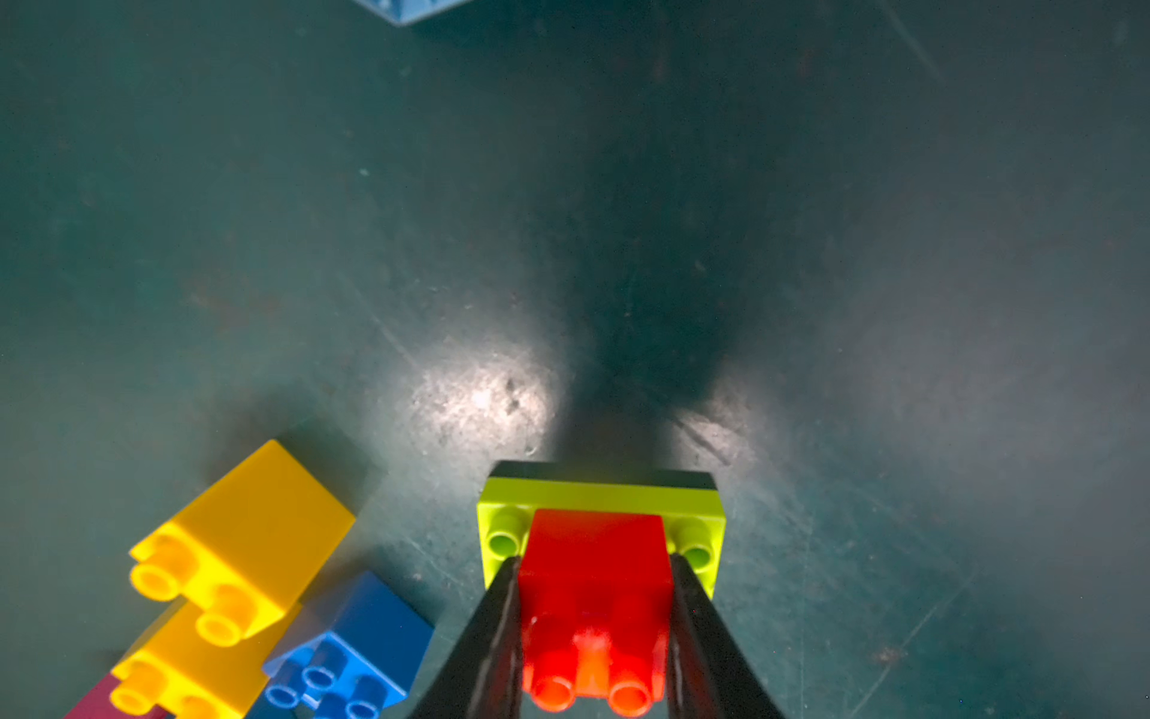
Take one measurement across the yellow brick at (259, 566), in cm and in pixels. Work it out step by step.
True size ≈ 3.2 cm
Edge pixels: (193, 502), (296, 601)
Size in the image = √((296 - 193)² + (601 - 502)²) = 143 px
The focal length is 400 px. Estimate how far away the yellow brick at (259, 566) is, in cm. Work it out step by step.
Distance from the camera = focal length × true size / size in the image = 400 × 3.2 / 143 = 9.0 cm
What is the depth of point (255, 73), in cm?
8.0
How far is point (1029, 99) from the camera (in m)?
0.074
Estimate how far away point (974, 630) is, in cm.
12.4
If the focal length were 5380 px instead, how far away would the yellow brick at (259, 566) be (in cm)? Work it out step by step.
Distance from the camera = focal length × true size / size in the image = 5380 × 3.2 / 143 = 120.4 cm
